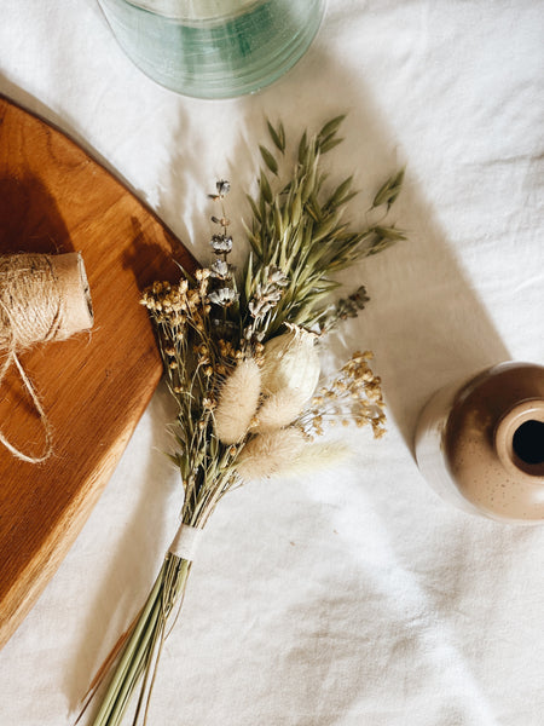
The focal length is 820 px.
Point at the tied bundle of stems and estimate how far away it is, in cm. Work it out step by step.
Location: (253, 368)
Edges: (117, 721), (340, 116)
Span in the image = sqrt((340 - 117)**2 + (721 - 116)**2) = 645 px
Real span ~ 29.9 cm
Distance = focal length * real span / span in the image = 820 * 29.9 / 645 = 38.0 cm
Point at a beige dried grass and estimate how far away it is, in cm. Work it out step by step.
Location: (238, 402)
Edges: (225, 443), (252, 358)
Span in the image = sqrt((252 - 225)**2 + (443 - 358)**2) = 89 px
Real span ~ 3.8 cm
Distance = focal length * real span / span in the image = 820 * 3.8 / 89 = 35.0 cm
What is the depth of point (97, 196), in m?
0.386
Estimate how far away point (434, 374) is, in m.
0.411
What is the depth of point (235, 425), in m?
0.357
